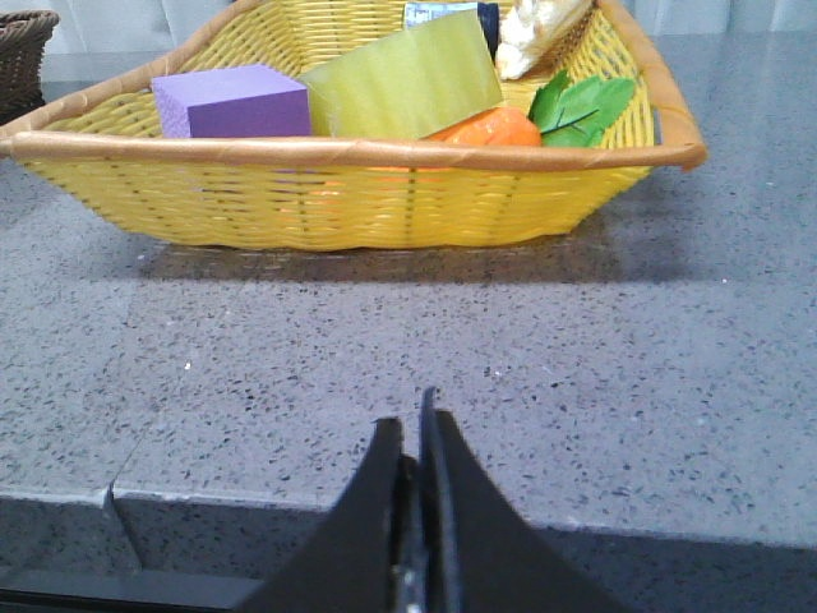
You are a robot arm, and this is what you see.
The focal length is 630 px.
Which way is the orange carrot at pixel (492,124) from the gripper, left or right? right
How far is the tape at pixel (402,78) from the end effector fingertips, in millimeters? approx. 226 mm
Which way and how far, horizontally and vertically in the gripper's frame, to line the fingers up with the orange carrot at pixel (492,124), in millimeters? right by 39 mm, up by 39 mm
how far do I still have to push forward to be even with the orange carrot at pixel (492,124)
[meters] approx. 0.224 m
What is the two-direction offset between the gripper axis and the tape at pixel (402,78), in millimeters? left by 5 mm, up by 61 mm
